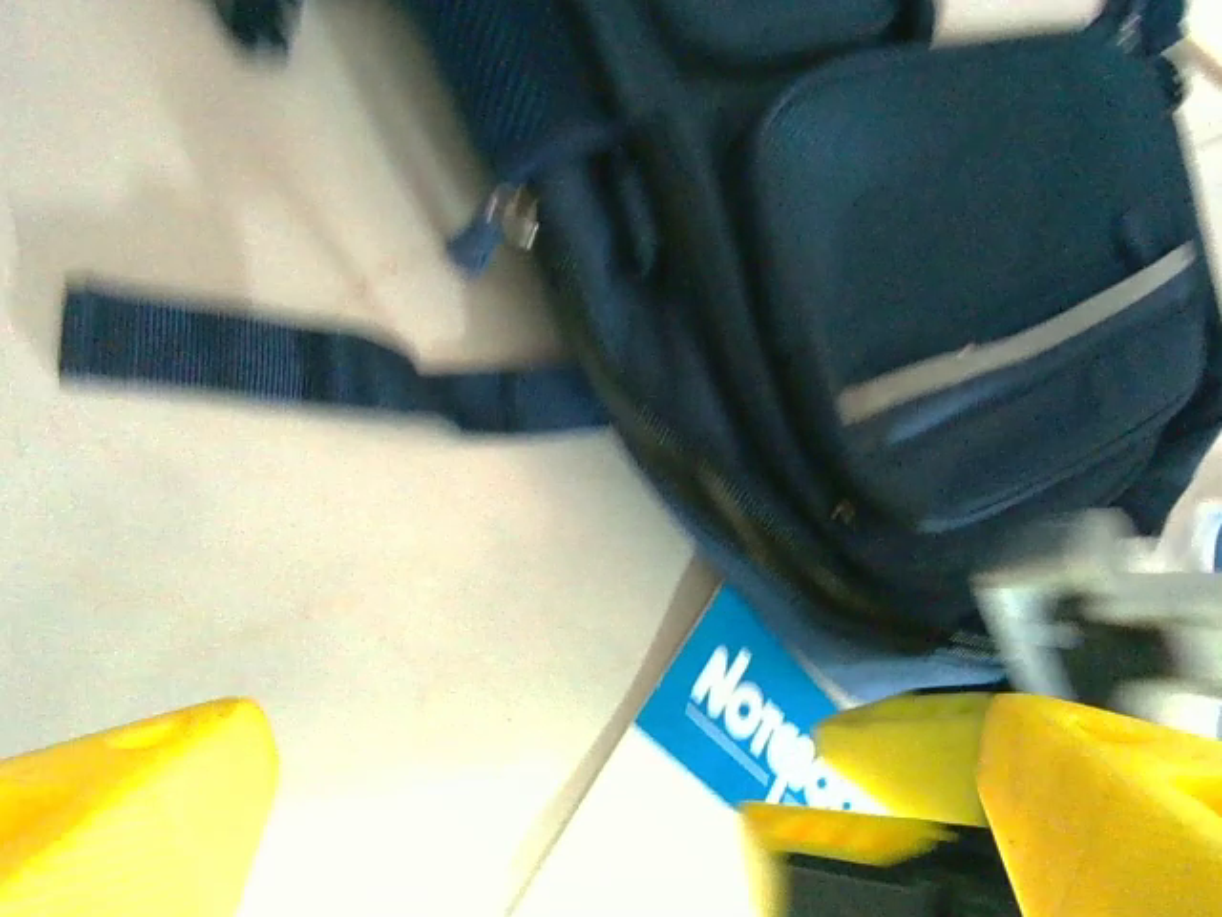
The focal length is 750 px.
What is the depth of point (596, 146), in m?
0.205
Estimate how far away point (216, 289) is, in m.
0.199
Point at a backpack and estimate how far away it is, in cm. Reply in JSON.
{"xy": [884, 304], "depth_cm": 24.6}
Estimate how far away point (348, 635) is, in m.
0.212
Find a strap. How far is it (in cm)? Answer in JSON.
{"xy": [121, 335], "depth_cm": 18.6}
